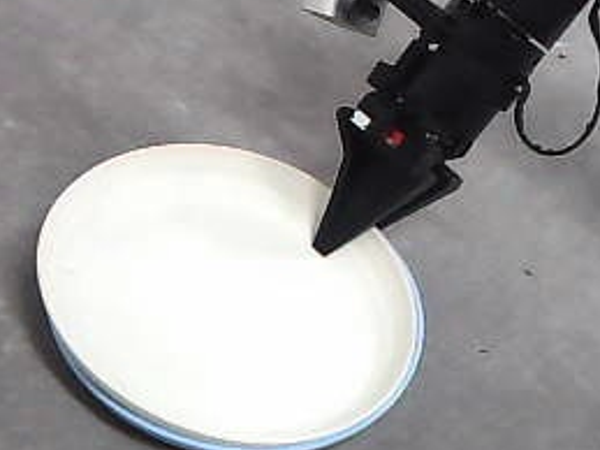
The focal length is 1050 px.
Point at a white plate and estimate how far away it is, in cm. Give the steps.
Pixel: (198, 307)
Edges: (77, 180), (366, 423)
Size in the image = sqrt((366 - 77)**2 + (423 - 180)**2) = 378 px
Physical size ~ 20.7 cm
Depth = focal length * physical size / size in the image = 1050 * 20.7 / 378 = 57.5 cm
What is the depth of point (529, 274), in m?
0.651
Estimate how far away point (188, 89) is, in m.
0.707
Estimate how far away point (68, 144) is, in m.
0.646
